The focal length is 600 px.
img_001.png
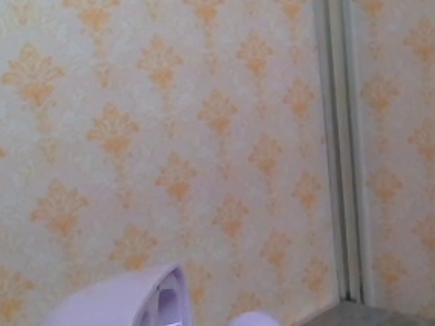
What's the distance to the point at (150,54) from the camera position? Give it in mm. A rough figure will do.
650 mm
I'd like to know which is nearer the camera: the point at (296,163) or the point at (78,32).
the point at (78,32)
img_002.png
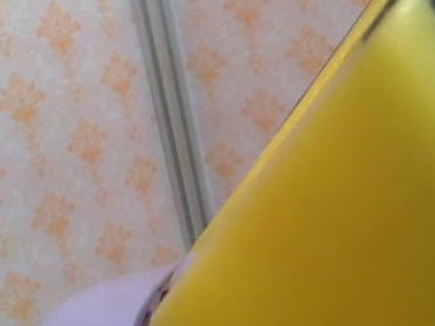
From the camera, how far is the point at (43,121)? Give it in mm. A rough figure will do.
657 mm
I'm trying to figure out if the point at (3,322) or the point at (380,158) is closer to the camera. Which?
the point at (380,158)
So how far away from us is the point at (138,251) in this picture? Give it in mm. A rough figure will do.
763 mm
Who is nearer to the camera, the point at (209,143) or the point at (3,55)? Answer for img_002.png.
the point at (3,55)
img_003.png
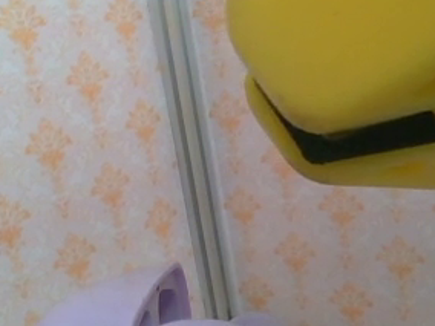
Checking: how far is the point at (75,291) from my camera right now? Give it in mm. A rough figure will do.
666 mm
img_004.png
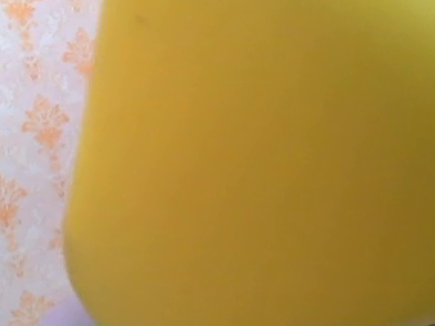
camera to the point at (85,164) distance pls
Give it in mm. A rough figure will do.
43 mm
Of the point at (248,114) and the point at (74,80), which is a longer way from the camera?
the point at (74,80)
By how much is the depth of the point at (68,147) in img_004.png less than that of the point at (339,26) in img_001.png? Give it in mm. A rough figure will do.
139 mm
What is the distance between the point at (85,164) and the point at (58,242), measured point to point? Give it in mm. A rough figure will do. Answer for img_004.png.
634 mm
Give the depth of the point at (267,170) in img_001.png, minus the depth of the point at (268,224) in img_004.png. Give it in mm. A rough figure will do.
737 mm
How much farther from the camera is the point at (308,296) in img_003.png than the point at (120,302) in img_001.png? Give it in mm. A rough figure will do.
699 mm
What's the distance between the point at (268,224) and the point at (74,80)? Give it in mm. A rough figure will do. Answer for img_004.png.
667 mm
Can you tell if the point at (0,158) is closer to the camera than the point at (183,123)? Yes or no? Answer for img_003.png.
yes
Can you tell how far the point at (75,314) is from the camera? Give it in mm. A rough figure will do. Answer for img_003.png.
71 mm
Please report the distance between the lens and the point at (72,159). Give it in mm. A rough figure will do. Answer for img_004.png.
668 mm
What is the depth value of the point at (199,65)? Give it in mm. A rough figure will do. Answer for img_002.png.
771 mm
